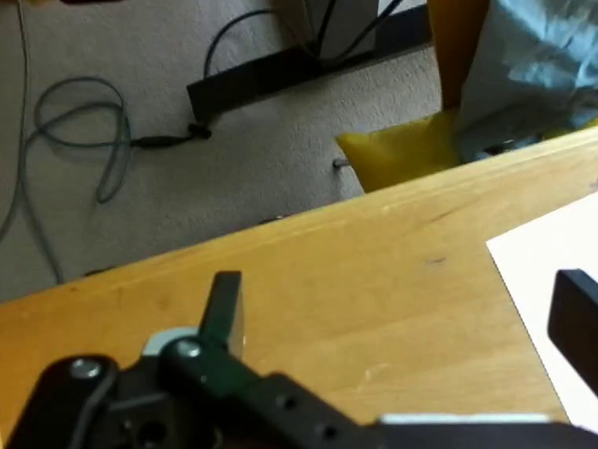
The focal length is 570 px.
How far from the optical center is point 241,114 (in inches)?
42.74

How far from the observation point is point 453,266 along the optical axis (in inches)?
16.91

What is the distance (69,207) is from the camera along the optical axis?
1.125 m

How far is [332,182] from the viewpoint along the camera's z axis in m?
1.067

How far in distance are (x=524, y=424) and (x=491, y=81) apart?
0.436 m

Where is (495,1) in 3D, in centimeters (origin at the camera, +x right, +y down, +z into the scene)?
(13.9, -15.7, 40.7)

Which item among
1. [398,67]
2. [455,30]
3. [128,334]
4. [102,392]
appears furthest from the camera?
[398,67]

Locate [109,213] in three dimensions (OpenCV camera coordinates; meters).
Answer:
(-0.369, -0.022, 1.115)

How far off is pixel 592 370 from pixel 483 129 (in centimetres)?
46.5

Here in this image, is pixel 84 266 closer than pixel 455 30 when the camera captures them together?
No

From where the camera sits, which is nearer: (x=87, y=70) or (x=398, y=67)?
(x=398, y=67)

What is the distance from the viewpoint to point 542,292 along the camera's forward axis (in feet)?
1.387

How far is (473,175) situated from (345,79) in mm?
678

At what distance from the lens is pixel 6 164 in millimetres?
1146

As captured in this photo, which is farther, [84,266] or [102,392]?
[84,266]

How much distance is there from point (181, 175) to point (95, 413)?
102.8 centimetres

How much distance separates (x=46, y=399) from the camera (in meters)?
0.099

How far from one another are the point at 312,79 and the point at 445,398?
2.426ft

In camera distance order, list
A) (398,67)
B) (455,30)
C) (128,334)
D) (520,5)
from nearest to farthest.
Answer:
(520,5)
(128,334)
(455,30)
(398,67)

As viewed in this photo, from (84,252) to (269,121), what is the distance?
1.450ft

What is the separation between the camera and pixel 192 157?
109.6 centimetres

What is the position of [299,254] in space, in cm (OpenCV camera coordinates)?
(0.0, 2.3, 44.2)

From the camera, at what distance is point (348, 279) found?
0.438 m
